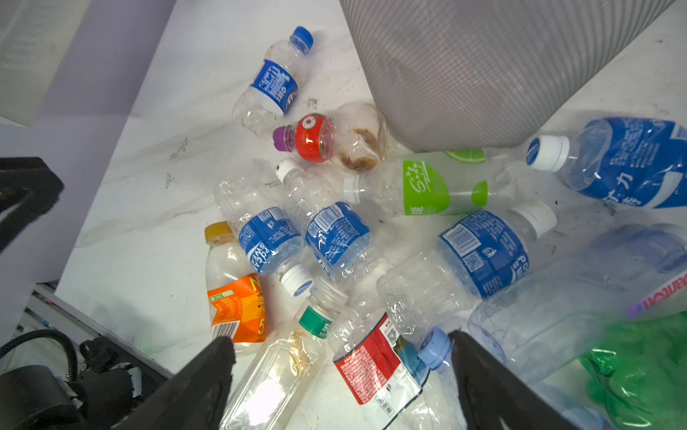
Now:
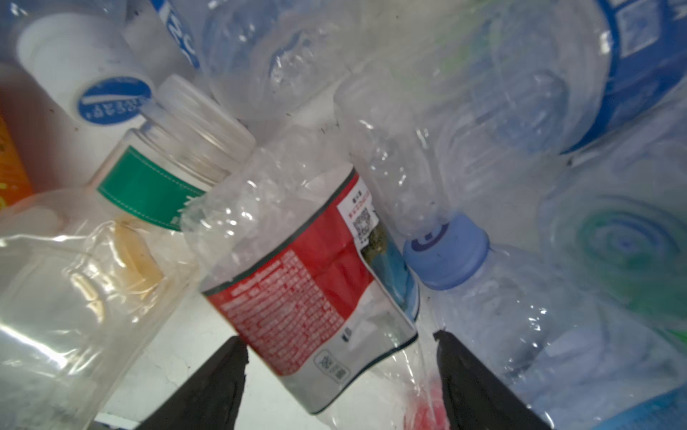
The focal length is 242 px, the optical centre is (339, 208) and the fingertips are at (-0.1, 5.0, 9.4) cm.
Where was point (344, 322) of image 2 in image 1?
[387, 381]
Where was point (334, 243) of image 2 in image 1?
[379, 343]
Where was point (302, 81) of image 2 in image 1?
[364, 277]
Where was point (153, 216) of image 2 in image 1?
[315, 332]
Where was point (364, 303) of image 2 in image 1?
[396, 373]
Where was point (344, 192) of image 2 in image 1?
[382, 321]
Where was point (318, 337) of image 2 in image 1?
[376, 386]
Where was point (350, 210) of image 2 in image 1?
[385, 329]
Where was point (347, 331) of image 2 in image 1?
[389, 386]
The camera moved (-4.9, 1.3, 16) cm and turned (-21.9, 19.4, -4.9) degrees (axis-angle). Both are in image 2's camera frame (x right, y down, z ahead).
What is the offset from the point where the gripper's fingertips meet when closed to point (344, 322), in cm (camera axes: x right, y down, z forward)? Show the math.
Match in image 1: (387, 381)
Lens distortion: small, but non-square pixels can throw off triangulation
Depth ~ 8.7 cm
Right of the camera ~ 0.2 cm
Down from the camera ~ 3.8 cm
From the fingertips = (right, down, depth) - fingertips = (0.2, 3.8, 8.7) - (-0.1, 5.0, 9.4) = (0.3, -1.2, -0.7) cm
Between the fingers? maybe
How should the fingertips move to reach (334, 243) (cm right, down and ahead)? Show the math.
Match in image 1: (379, 343)
Lens distortion: small
Corrected for the turn = (379, 343) rotated by (21.9, -19.4, 4.9) degrees = (289, 238)
Disparity in x = 289 - 334 = -45 px
Pixels from centre = 289 - 339 = -50 px
Depth = (focal length * move right - pixels from centre * move ahead) / disparity = (242 * (-4.9) - (-50) * 16) / (-45) = (-1185.8 - (-800)) / (-45) = -385.8 / (-45) = 8.6 cm
Right of the camera = (x - centre x) * depth / focal length = (334 - 339) * 8.6 / 242 = -0.2 cm
Down from the camera = (y - centre y) * depth / focal length = (243 - 208) * 8.6 / 242 = 1.2 cm
From the fingertips = (right, down, depth) - fingertips = (-0.2, 1.2, 8.6) - (-0.1, 5.0, 9.4) = (-0.1, -3.8, -0.8) cm
Between the fingers? no
